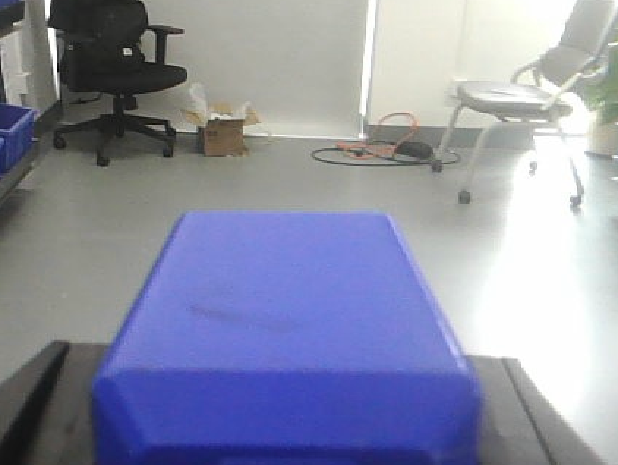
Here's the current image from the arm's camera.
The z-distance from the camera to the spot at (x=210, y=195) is 3.03 metres.
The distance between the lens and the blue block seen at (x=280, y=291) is 0.09 metres.
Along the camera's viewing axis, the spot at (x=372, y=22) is 3.70 metres out.
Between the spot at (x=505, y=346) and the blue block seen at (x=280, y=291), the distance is 2.09 metres.
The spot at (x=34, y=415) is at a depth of 0.09 metres.
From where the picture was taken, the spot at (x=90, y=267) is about 2.37 metres away.
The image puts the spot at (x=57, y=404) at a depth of 0.09 metres.
